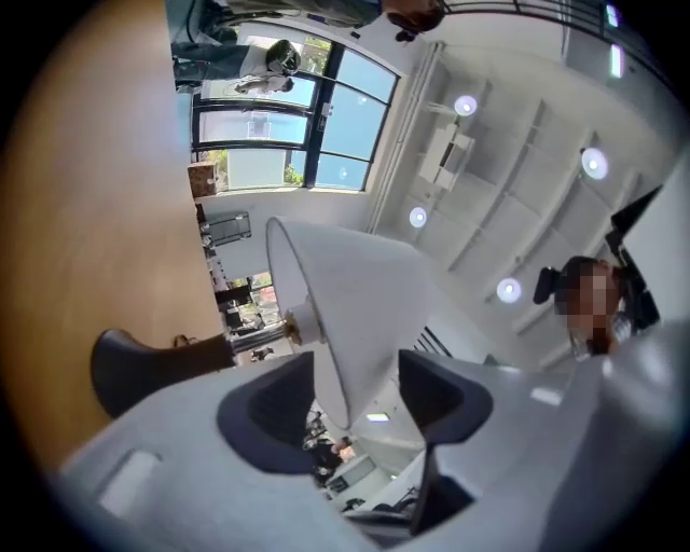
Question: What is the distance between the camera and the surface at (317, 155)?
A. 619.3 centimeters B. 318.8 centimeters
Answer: B

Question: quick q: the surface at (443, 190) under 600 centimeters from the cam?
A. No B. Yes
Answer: B

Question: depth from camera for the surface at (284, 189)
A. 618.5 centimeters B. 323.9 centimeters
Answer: B

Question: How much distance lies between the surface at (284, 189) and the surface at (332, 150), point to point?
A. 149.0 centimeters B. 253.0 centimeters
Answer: A

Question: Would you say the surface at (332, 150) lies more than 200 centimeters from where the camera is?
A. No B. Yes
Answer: B

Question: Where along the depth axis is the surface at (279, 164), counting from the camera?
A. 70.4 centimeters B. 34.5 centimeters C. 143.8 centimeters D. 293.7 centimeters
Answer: D

